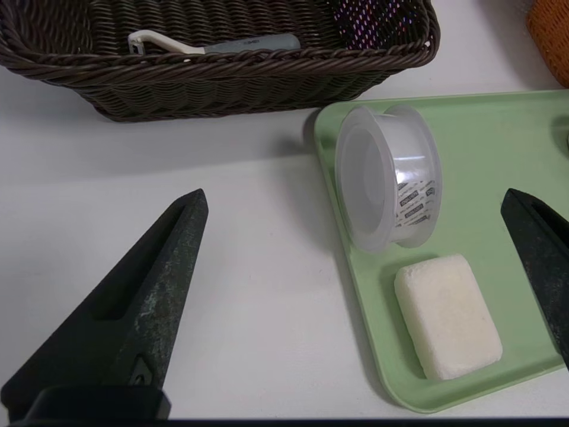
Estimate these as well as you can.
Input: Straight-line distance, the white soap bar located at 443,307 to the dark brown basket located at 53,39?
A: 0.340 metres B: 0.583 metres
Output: A
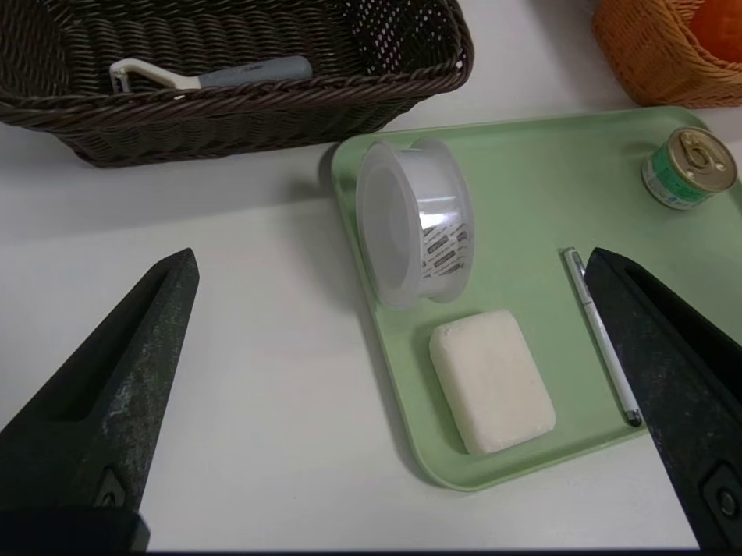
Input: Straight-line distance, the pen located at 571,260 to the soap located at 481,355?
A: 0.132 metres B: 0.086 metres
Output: A
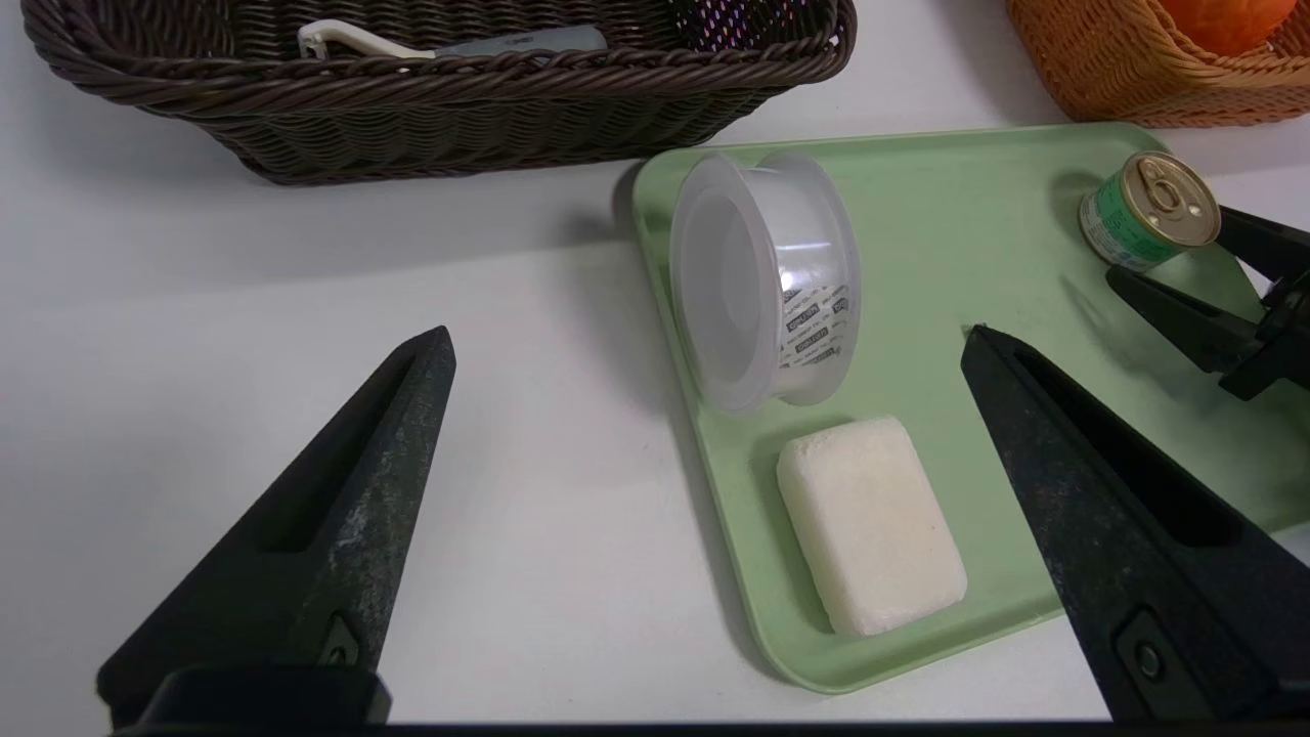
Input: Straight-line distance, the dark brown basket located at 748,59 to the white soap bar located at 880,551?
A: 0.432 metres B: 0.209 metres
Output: B
